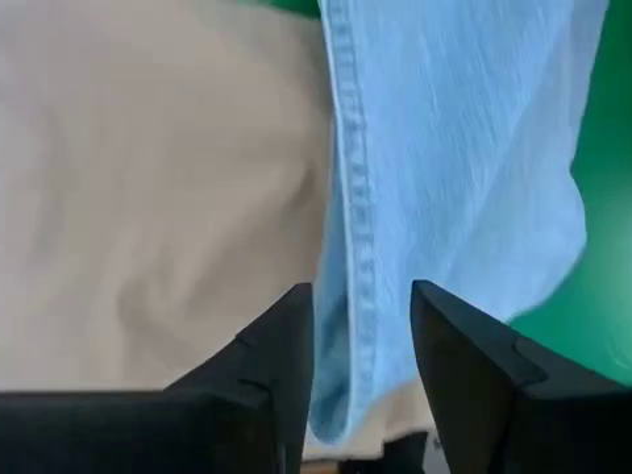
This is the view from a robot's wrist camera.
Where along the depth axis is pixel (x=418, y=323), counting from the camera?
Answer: 10.2 centimetres
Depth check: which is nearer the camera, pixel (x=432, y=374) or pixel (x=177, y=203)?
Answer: pixel (x=432, y=374)
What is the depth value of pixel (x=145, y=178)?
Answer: 20.1 centimetres
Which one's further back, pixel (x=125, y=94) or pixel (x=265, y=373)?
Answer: pixel (x=125, y=94)
